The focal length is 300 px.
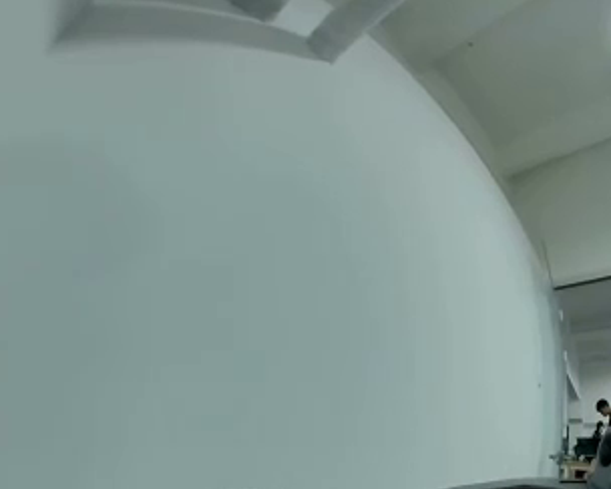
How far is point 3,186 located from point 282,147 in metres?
0.462

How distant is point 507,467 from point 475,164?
5.146ft

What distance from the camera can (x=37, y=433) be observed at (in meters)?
0.186

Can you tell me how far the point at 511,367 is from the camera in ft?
4.178

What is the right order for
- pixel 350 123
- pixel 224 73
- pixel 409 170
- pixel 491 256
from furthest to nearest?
pixel 491 256 > pixel 409 170 > pixel 350 123 > pixel 224 73

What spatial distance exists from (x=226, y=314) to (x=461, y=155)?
63.28 inches

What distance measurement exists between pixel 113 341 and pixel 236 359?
0.531ft

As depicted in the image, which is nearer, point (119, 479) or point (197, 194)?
point (119, 479)

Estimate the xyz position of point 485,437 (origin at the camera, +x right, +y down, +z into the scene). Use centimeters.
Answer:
(66.8, 60.6, 87.8)

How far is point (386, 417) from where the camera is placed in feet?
1.759

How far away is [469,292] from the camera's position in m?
1.041

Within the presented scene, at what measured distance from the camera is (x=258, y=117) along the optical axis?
597mm

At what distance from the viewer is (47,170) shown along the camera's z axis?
306 mm

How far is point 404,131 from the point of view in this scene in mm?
1103

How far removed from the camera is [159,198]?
0.392 meters

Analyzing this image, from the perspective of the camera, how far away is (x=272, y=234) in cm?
49.9

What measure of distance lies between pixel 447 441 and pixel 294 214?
69.3 cm

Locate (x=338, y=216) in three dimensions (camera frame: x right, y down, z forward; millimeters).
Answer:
(66, -56, 638)

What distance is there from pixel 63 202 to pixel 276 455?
0.444 metres

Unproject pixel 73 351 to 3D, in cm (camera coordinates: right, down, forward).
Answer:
(-24.5, 9.9, 24.7)

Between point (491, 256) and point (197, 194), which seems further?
point (491, 256)

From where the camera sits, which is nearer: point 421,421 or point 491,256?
point 421,421

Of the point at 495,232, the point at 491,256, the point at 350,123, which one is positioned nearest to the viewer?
the point at 350,123
